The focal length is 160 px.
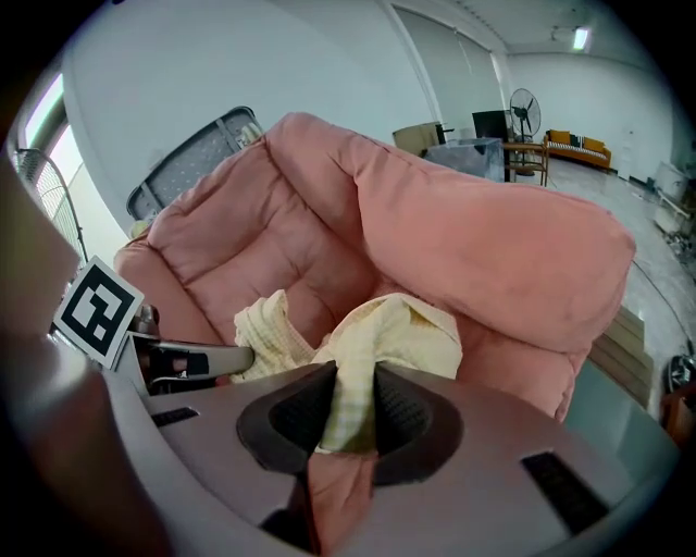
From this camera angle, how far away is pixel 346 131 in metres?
0.279

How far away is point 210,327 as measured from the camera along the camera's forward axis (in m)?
0.288

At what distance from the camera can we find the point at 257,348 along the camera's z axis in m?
0.163

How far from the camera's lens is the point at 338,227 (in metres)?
0.352

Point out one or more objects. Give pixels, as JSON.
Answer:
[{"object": "cloth", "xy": [381, 349]}]

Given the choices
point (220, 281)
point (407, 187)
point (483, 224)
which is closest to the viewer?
point (483, 224)

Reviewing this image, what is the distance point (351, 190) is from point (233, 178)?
0.917 ft

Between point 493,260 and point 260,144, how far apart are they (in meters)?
0.552

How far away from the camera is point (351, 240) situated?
0.356 meters

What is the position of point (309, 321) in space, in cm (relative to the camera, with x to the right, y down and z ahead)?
(-9.0, 9.0, 34.7)

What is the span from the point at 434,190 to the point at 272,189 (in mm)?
351

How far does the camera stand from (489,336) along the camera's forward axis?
182 millimetres

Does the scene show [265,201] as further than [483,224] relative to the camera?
Yes

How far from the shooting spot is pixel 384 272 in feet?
1.071

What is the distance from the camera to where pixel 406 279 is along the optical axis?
0.271m

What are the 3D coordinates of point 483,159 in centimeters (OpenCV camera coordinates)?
(90.1, -82.1, 78.7)

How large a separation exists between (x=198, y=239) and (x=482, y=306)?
1.731 ft

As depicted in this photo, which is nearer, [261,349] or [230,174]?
[261,349]
